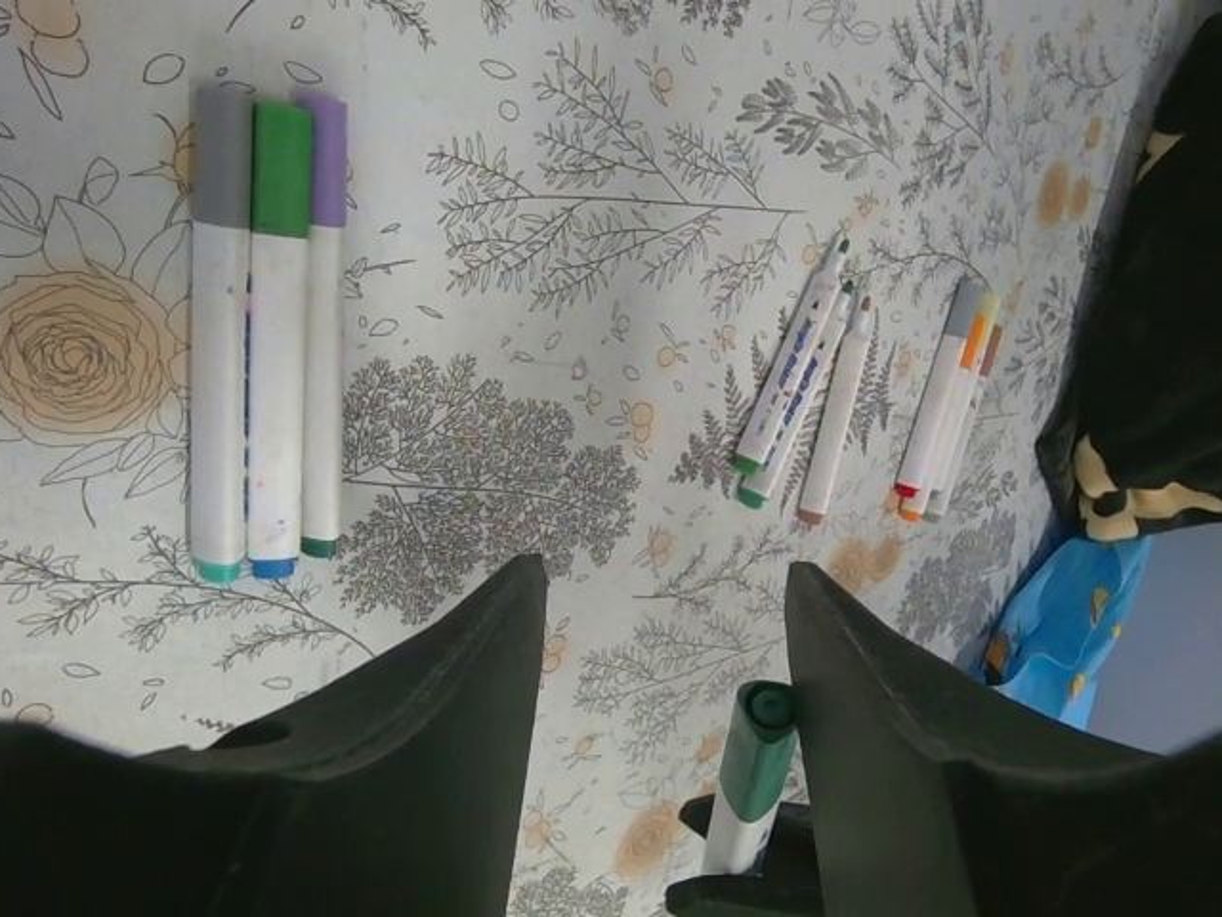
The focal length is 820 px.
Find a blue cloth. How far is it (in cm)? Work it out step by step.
Pixel: (1056, 631)
Edges: (1014, 595), (1119, 635)
Size in the image = √((1119 − 1014)² + (635 − 595)²) = 112 px
Real size ≈ 8.7 cm
Depth = focal length × real size / size in the image = 820 × 8.7 / 112 = 63.7 cm
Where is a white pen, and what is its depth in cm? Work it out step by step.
Pixel: (854, 344)
Edges: (809, 524), (867, 296)
Size in the image = √((867 − 809)² + (524 − 296)²) = 235 px
Real size ≈ 11.2 cm
Depth = focal length × real size / size in the image = 820 × 11.2 / 235 = 39.1 cm
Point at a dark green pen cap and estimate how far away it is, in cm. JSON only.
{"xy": [753, 772], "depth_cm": 14.2}
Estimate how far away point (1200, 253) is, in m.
0.51
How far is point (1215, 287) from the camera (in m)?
0.51
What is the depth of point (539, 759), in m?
0.34
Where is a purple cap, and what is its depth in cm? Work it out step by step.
Pixel: (321, 104)
Edges: (320, 92), (320, 224)
Size in the image = 224 − 92 = 132 px
Real size ≈ 3.2 cm
Depth = focal length × real size / size in the image = 820 × 3.2 / 132 = 19.9 cm
